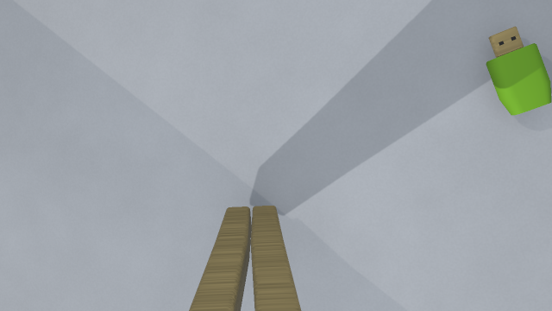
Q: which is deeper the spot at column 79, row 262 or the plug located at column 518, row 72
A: spot at column 79, row 262
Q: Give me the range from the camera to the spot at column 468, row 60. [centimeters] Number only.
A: 12.8
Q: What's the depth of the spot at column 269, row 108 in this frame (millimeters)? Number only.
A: 141
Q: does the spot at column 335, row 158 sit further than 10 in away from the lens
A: no
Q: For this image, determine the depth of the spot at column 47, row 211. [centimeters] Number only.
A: 16.2
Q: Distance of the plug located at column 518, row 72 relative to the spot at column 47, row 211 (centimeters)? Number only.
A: 18.2
